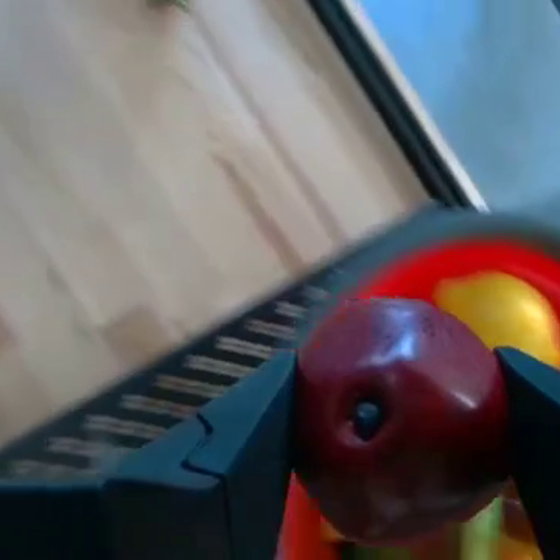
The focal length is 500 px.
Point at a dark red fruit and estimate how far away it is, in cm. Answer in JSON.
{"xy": [395, 411], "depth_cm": 8.3}
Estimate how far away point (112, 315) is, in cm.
34.6
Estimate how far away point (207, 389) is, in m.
0.229
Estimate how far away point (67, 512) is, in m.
0.034
